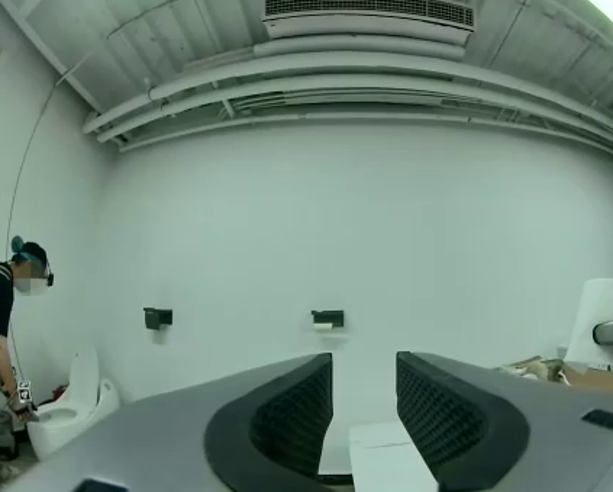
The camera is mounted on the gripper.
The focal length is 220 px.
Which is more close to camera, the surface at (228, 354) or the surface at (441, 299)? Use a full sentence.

Looking at the surface at (228, 354) and the surface at (441, 299), the camera sits closer to the surface at (441, 299).

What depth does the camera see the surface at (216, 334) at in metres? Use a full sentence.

From the lens, the surface at (216, 334) is about 1.43 m away.

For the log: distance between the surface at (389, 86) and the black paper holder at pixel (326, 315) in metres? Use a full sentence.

The estimated distance from the black paper holder at pixel (326, 315) to the surface at (389, 86) is 1.64 m.

